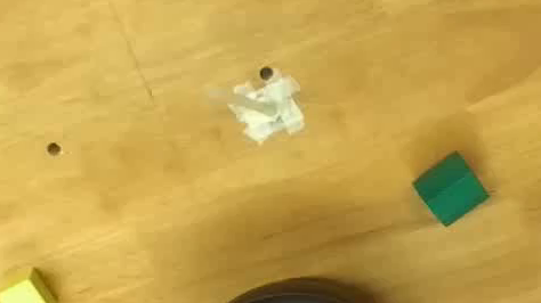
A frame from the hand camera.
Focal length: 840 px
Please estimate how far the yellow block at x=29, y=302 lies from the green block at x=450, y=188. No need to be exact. I'd say 0.31 m.
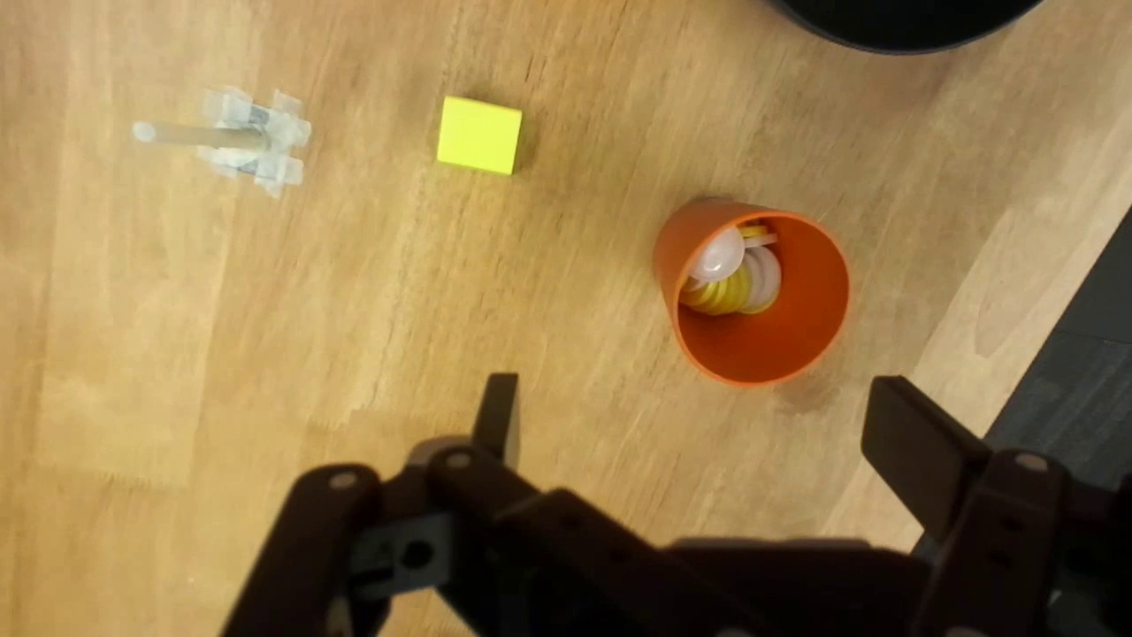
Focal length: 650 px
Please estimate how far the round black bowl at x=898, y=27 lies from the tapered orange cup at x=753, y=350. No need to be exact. I'd say 0.15 m.
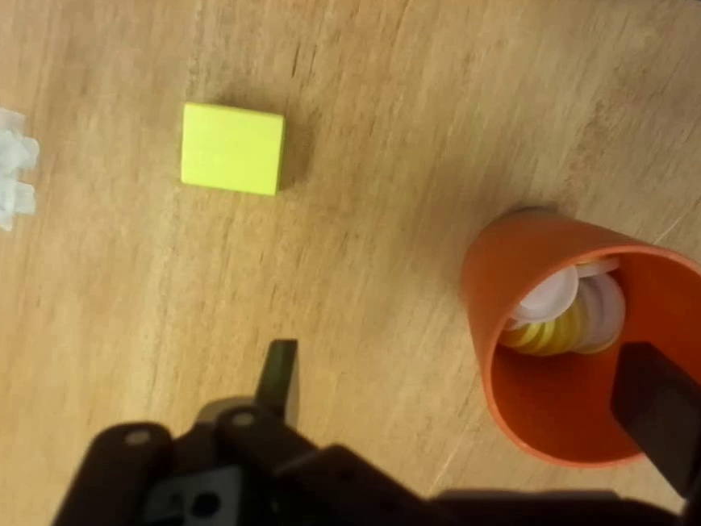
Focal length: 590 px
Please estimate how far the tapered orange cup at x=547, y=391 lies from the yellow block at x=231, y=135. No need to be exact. I'd say 0.15 m.
